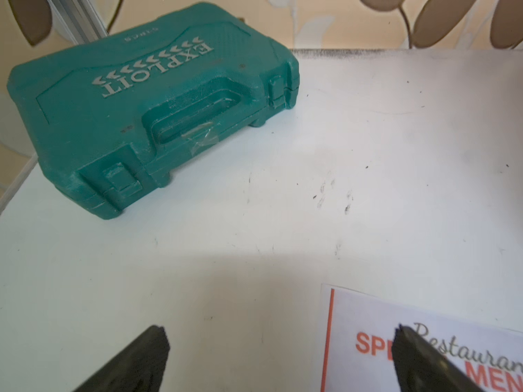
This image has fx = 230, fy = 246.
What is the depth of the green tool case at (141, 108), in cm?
19.9
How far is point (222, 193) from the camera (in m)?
0.222
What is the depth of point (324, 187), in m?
0.225
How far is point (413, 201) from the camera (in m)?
0.216
